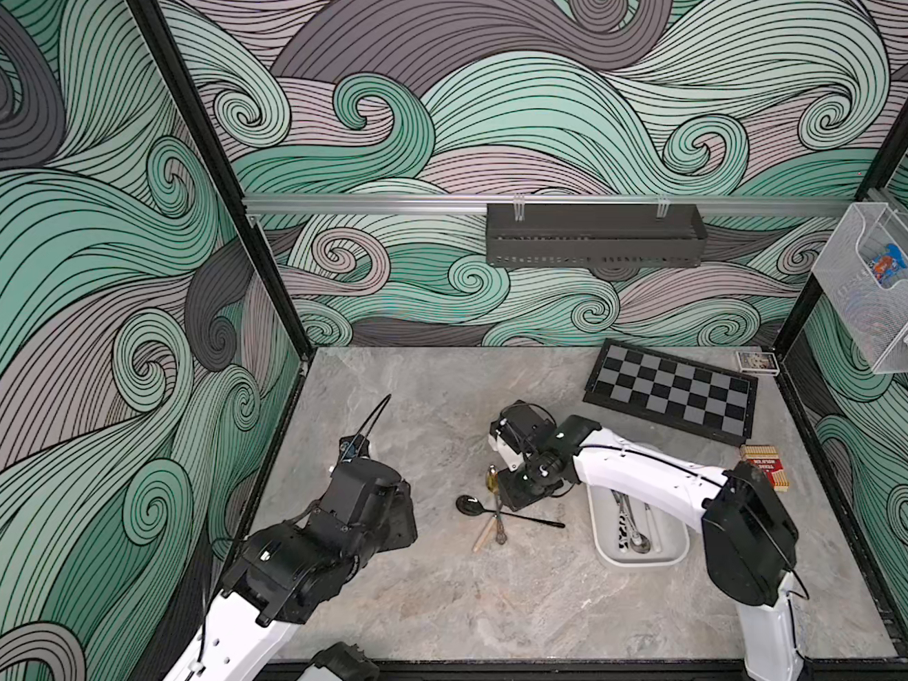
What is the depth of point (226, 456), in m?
0.954
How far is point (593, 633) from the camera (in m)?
0.820
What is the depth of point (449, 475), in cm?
101.2
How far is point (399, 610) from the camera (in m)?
0.842
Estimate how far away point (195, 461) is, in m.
0.865
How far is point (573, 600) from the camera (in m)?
0.854
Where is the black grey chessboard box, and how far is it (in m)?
(643, 382), 1.124 m
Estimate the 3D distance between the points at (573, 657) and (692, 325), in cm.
80.7
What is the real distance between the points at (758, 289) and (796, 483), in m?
0.450
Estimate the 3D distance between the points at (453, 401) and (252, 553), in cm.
70.7
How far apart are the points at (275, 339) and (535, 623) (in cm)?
84.4
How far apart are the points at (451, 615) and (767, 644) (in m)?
0.482
